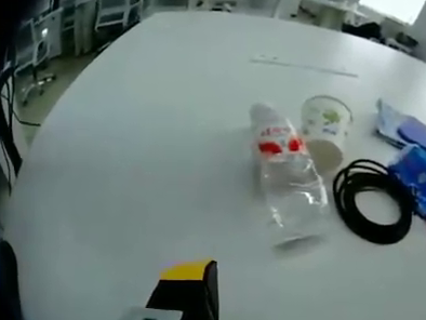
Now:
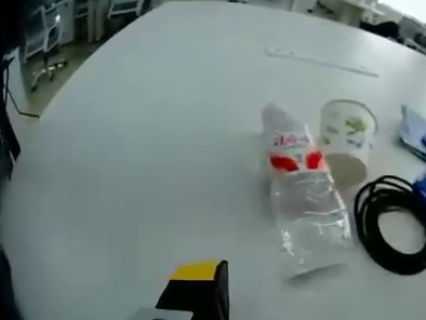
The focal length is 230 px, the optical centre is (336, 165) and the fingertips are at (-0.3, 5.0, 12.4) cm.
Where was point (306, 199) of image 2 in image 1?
[292, 176]
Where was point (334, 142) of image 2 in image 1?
[312, 131]
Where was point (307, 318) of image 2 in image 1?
[295, 282]
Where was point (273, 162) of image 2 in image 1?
[260, 148]
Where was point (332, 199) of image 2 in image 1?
[311, 176]
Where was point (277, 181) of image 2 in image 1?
[266, 165]
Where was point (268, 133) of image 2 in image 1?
[256, 127]
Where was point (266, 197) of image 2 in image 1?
[256, 180]
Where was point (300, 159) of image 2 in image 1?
[283, 144]
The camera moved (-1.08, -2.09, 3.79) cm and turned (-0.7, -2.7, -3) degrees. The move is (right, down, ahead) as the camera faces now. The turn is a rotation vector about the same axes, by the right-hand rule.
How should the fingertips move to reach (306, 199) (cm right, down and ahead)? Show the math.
Match in image 1: (292, 176)
Lens distortion: small
Corrected for the turn = (292, 176) rotated by (0.7, 2.7, 3) degrees = (303, 171)
Shift in y = 171 - 199 = -28 px
Pixels from centre = 171 - 165 = 6 px
Depth = (focal length * move down - pixels from centre * move ahead) / shift = (230 * (-2.09) - 6 * 3.79) / (-28) = (-480.7 - 22.74) / (-28) = -503.44 / (-28) = 18.0 cm
Right of the camera = (x - centre x) * depth / focal length = (306 - 336) * 18.0 / 230 = -2.3 cm
Down from the camera = (y - centre y) * depth / focal length = (199 - 165) * 18.0 / 230 = 2.7 cm
Offset = (right, down, depth) - fingertips = (-2.3, 2.7, 18.0) - (-0.3, 5.0, 12.4) = (-2.0, -2.3, 5.6) cm
Would closing now pinch that exact spot? no
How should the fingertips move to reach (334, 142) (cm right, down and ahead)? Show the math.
Match in image 1: (312, 131)
Lens distortion: small
Corrected for the turn = (312, 131) rotated by (0.7, 2.7, 3) degrees = (325, 127)
Shift in y = 127 - 142 = -15 px
Pixels from centre = 127 - 165 = -38 px
Depth = (focal length * move down - pixels from centre * move ahead) / shift = (230 * (-2.09) - (-38) * 3.79) / (-15) = (-480.7 - (-144.02)) / (-15) = -336.68 / (-15) = 22.4 cm
Right of the camera = (x - centre x) * depth / focal length = (334 - 336) * 22.4 / 230 = -0.2 cm
Down from the camera = (y - centre y) * depth / focal length = (142 - 165) * 22.4 / 230 = -2.2 cm
Offset = (right, down, depth) - fingertips = (-0.2, -2.2, 22.4) - (-0.3, 5.0, 12.4) = (0.1, -7.2, 10.0) cm
Would closing now pinch that exact spot? no
